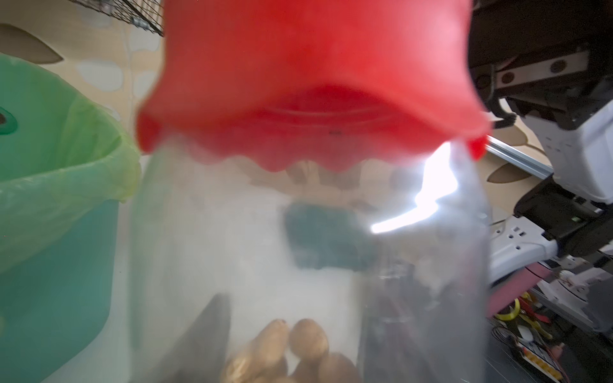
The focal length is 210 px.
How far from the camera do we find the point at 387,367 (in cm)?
6.2

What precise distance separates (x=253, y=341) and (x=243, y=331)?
21.6 cm

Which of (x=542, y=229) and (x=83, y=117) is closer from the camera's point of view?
(x=83, y=117)

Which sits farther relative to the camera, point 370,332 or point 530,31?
point 530,31

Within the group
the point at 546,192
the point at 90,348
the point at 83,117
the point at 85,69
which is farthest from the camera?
the point at 85,69

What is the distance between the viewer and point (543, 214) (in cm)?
35.0

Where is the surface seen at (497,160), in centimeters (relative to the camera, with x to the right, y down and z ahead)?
(49.2, -7.5, 54.6)

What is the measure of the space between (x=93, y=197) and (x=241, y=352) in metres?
0.16

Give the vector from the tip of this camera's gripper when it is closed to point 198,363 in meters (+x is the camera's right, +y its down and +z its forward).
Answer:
(-0.129, 0.142, 0.159)

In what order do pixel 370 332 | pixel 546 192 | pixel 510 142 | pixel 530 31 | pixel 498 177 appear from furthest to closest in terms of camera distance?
pixel 498 177 > pixel 510 142 > pixel 546 192 > pixel 530 31 > pixel 370 332

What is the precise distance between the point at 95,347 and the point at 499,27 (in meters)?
0.51

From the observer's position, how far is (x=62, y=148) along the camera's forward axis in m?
0.23

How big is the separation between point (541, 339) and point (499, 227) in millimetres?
622

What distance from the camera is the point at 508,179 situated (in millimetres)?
552

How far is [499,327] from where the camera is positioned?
0.64 m

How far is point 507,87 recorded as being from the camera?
14.8cm

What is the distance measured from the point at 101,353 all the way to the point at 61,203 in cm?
24.5

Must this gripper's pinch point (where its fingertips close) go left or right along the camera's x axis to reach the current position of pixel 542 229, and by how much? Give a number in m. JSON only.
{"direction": "right", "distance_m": 0.376}

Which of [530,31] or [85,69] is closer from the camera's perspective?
[530,31]

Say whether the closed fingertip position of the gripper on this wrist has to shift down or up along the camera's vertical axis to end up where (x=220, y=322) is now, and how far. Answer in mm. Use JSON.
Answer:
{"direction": "down", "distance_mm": 101}

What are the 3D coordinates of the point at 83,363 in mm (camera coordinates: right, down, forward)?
(-266, 192, 254)

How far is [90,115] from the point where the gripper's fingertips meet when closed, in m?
0.27

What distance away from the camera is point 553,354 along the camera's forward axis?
0.64 meters

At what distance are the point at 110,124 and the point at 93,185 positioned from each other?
7.3 centimetres

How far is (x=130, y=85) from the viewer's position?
508mm

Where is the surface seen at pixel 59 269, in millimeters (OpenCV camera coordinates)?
(-198, 59, 171)

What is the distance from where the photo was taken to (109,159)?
16.2cm
